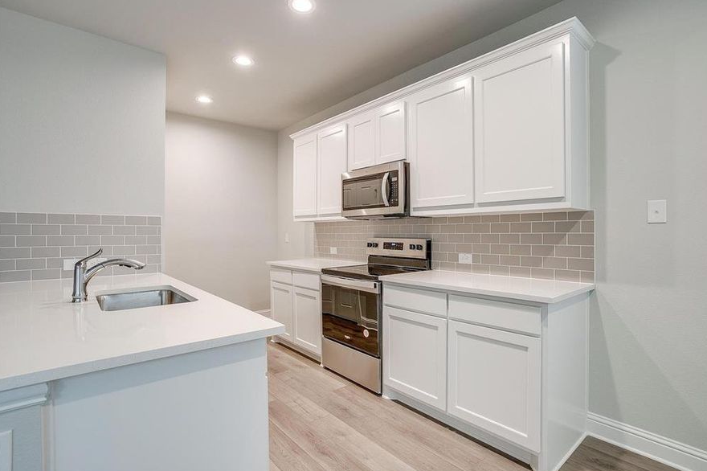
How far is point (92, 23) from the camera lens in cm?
251

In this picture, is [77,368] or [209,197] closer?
[77,368]

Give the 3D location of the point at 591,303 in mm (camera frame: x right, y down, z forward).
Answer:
(1404, 400, 2117)

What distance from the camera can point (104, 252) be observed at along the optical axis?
2670 millimetres

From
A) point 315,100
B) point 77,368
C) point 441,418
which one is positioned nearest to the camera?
point 77,368

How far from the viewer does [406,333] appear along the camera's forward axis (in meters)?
2.45

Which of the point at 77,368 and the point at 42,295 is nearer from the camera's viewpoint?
the point at 77,368

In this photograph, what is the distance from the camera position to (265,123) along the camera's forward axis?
476 centimetres

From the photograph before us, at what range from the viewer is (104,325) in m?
1.24

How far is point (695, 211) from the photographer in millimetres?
1788

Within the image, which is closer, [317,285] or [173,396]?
[173,396]

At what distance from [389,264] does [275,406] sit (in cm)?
150

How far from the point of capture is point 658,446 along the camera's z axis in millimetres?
1889

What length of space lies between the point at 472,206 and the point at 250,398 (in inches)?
69.7

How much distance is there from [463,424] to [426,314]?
2.23 feet

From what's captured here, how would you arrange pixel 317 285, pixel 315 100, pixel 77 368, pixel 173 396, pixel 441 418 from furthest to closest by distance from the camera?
pixel 315 100 > pixel 317 285 > pixel 441 418 > pixel 173 396 > pixel 77 368

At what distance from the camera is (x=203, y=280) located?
4482mm

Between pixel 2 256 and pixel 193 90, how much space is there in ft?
7.12

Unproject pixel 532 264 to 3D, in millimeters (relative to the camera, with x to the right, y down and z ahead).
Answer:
(1176, 188, 2365)

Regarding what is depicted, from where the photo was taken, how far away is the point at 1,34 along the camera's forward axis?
92.1 inches

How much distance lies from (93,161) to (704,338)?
3.87 meters

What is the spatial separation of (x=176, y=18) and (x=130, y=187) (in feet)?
4.14

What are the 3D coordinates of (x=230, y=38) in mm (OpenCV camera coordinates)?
(-908, -1454, 2675)
